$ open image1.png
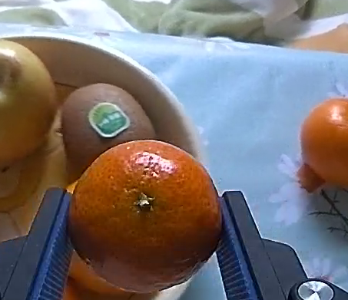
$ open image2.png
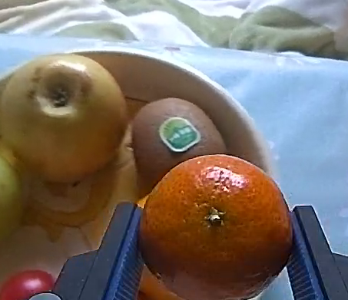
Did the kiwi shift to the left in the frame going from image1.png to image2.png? no
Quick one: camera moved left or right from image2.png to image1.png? right
